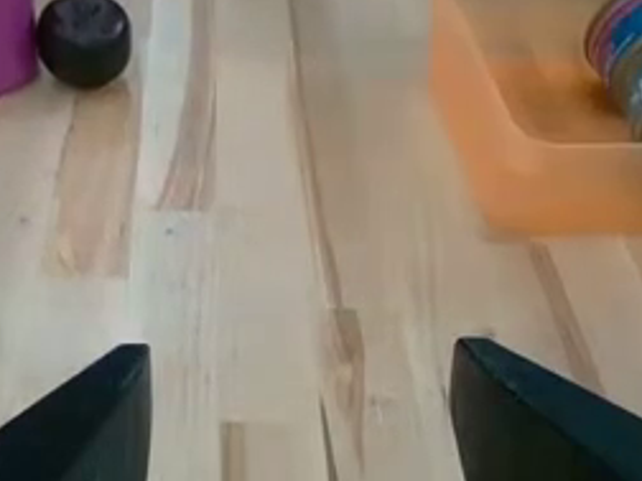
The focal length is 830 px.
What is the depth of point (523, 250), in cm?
43.6
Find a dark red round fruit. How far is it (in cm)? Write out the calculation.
Pixel: (82, 26)
Opposite edges: (36, 40), (131, 40)
Size in pixels = 131 - 36 = 95 px
Actual size: about 5.5 cm
Depth = focal length * actual size / size in pixels = 830 * 5.5 / 95 = 48.1 cm
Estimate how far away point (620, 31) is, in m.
0.493
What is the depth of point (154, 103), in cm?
50.5
